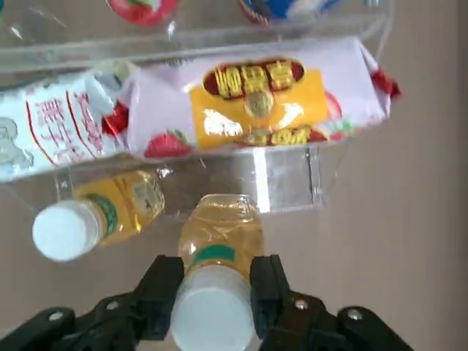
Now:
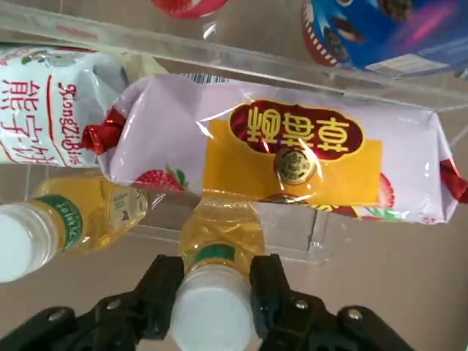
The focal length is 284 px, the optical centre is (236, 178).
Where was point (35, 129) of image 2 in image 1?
[66, 133]
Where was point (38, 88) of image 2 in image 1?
[61, 102]
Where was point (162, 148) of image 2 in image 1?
[160, 117]
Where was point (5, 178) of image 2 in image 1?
[41, 207]
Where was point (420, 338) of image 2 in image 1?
[433, 248]
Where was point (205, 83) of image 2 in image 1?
[179, 65]
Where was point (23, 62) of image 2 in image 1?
[45, 87]
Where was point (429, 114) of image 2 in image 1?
[351, 39]
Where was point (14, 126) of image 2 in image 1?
[51, 135]
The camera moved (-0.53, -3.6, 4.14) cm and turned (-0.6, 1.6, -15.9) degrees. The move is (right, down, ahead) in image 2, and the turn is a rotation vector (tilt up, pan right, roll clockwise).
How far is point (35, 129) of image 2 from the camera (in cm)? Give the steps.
Same point in image 1: (66, 133)
Lens distortion: small
With the camera's turn undone = (66, 133) rotated by (0.6, -1.6, 15.9) degrees = (74, 82)
Disparity in y = 82 - 129 = -47 px
Pixels from centre = 82 - 178 = -96 px
Depth = (focal length · move down - pixels from centre · move ahead) / disparity = (284 · (-3.6) - (-96) · 4.14) / (-47) = (-1022.4 - (-397.44)) / (-47) = -624.96 / (-47) = 13.3 cm
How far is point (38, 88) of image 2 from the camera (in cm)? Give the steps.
Same point in image 1: (61, 102)
Lens distortion: small
With the camera's turn undone = (61, 102) rotated by (0.6, -1.6, 15.9) degrees = (78, 50)
Disparity in x = 78 - 38 = 40 px
Pixels from centre = 78 - 236 = -158 px
Depth = (focal length · move right - pixels from centre · move ahead) / disparity = (284 · (-0.53) - (-158) · 4.14) / 40 = (-150.52 - (-654.12)) / 40 = 503.6 / 40 = 12.6 cm
